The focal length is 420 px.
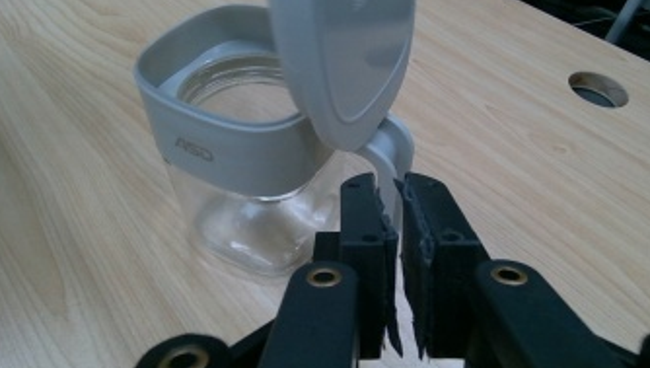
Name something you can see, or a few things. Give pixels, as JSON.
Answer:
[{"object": "jar", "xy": [244, 201]}]

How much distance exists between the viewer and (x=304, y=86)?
12.7 centimetres

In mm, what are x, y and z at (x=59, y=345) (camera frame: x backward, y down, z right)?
(-196, 72, -118)

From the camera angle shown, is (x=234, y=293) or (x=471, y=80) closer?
(x=234, y=293)

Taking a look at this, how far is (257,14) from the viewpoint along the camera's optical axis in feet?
0.621

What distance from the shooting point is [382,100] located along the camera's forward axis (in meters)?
0.161

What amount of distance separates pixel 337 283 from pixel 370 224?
1.8 cm

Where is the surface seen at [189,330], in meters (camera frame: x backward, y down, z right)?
(-0.202, 0.068, -0.062)

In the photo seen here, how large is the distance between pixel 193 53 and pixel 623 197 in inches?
10.82

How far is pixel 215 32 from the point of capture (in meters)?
0.189

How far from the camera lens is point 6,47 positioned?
0.339 metres

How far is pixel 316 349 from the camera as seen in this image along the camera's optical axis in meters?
0.055

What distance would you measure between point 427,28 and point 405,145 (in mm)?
264

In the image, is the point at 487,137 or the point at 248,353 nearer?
the point at 248,353

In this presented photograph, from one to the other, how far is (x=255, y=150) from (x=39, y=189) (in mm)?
173

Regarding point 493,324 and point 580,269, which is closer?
point 493,324

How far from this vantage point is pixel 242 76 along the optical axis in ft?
0.650

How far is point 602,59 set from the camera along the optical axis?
0.375m
